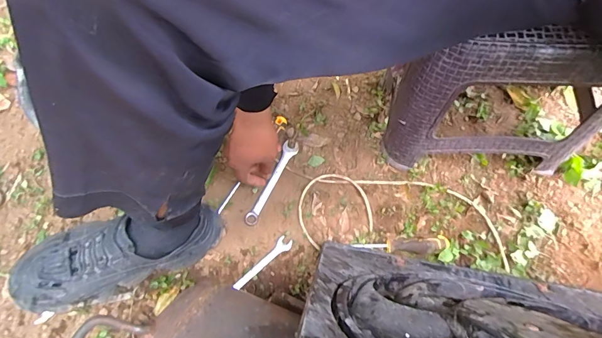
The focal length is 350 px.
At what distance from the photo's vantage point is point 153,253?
513 mm

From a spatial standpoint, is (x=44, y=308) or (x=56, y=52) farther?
(x=44, y=308)

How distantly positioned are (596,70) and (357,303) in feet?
1.237

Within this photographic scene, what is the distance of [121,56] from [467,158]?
1.975 ft

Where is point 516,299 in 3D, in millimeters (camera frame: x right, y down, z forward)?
(308, 187, 506)

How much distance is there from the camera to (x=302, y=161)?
66.6cm

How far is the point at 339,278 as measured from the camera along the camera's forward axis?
0.445 metres

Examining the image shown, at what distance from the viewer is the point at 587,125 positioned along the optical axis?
48.7 centimetres

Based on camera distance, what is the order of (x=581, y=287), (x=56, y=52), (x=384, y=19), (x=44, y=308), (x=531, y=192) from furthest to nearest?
(x=531, y=192), (x=581, y=287), (x=44, y=308), (x=384, y=19), (x=56, y=52)

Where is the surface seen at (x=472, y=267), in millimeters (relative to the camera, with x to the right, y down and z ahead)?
(275, 157, 565)

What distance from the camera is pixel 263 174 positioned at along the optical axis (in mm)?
607

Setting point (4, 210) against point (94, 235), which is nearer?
point (94, 235)

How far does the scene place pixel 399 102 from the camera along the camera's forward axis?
0.545 m

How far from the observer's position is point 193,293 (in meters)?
0.358

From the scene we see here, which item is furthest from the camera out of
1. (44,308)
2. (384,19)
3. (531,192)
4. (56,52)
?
(531,192)

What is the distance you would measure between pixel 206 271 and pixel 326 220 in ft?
0.732

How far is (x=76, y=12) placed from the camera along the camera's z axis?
0.198 metres

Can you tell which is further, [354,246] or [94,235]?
[354,246]

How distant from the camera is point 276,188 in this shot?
653 mm

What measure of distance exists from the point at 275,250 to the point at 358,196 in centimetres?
17.7

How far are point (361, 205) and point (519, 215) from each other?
26.7 centimetres

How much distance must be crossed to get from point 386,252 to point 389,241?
2.0 cm

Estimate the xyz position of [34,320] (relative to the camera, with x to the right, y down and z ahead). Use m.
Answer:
(-0.419, 0.238, 0.555)
